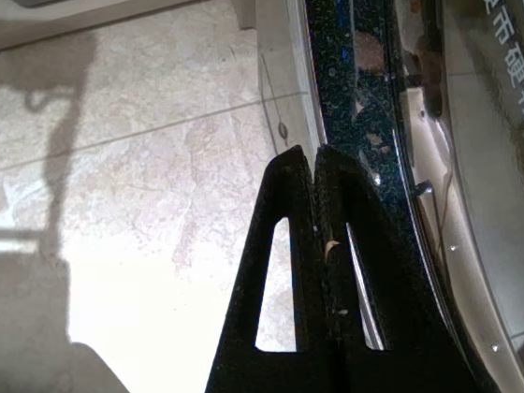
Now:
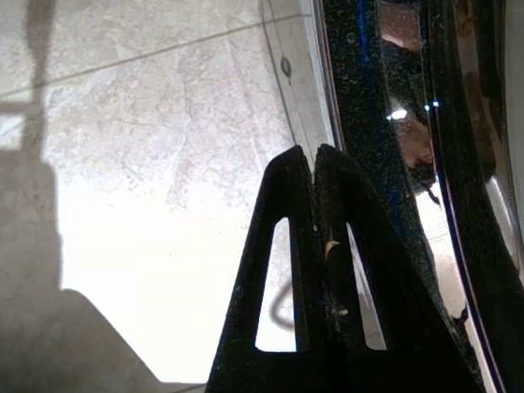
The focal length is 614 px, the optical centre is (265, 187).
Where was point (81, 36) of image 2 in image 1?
[99, 111]
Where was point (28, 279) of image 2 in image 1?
[39, 333]
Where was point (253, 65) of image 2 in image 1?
[253, 137]
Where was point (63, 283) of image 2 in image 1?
[72, 337]
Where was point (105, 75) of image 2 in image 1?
[119, 146]
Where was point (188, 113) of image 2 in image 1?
[194, 180]
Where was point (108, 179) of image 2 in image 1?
[118, 239]
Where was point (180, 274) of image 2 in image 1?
[183, 328]
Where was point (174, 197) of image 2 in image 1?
[179, 256]
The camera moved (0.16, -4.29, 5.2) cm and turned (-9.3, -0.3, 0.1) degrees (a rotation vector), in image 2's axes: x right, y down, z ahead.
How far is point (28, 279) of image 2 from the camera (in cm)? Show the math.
In image 1: (39, 333)
Lens distortion: small
Corrected for the turn = (39, 333) rotated by (9.3, 0.3, -0.1) degrees = (48, 231)
Shift in y = 231 - 279 = -48 px
Pixels from centre = 231 - 187 = 44 px
Depth = (focal length * move down - pixels from centre * move ahead) / shift = (614 * (-4.29) - 44 * 5.2) / (-48) = (-2634.06 - 228.8) / (-48) = -2862.86 / (-48) = 59.6 cm
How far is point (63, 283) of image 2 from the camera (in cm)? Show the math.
In image 1: (72, 337)
Lens distortion: small
Corrected for the turn = (72, 337) rotated by (9.3, 0.3, -0.1) degrees = (81, 235)
Shift in y = 235 - 283 = -48 px
Pixels from centre = 235 - 187 = 48 px
Depth = (focal length * move down - pixels from centre * move ahead) / shift = (614 * (-4.29) - 48 * 5.2) / (-48) = (-2634.06 - 249.6) / (-48) = -2883.66 / (-48) = 60.1 cm
